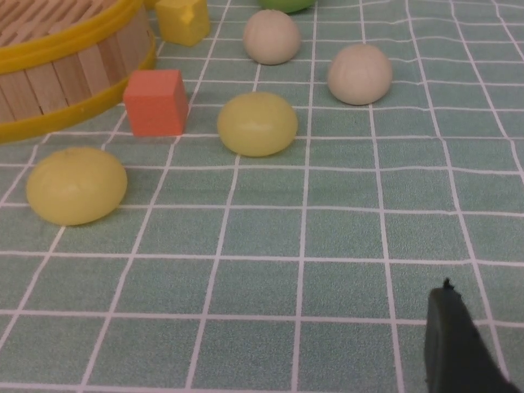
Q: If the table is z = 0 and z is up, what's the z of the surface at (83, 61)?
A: 43 mm
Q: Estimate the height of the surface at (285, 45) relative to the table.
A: 18 mm
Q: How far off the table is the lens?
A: 218 mm
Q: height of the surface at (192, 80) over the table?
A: 0 mm
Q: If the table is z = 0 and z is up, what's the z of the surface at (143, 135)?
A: 0 mm
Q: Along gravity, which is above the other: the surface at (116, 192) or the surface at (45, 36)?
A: the surface at (45, 36)
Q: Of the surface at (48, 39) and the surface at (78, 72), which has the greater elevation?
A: the surface at (48, 39)
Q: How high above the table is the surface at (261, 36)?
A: 25 mm
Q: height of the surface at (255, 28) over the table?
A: 29 mm
